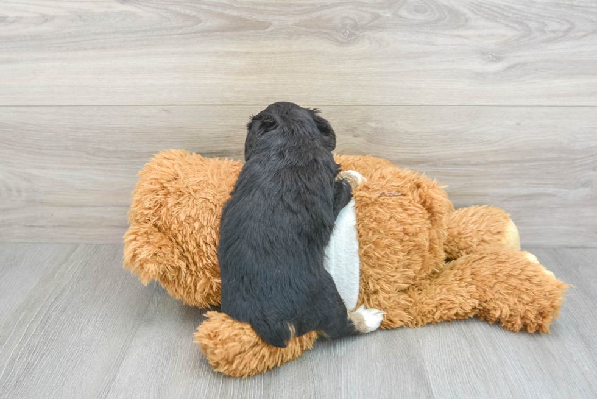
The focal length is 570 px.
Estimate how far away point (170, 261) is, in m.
0.681
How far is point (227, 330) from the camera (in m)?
0.617
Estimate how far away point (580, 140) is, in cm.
82.8
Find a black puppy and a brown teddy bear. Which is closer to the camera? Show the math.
Black puppy: pixel (287, 230), depth ≈ 62.5 cm
Brown teddy bear: pixel (362, 256), depth ≈ 69.3 cm
Comparison: 62.5 < 69.3
Closer to the camera: black puppy
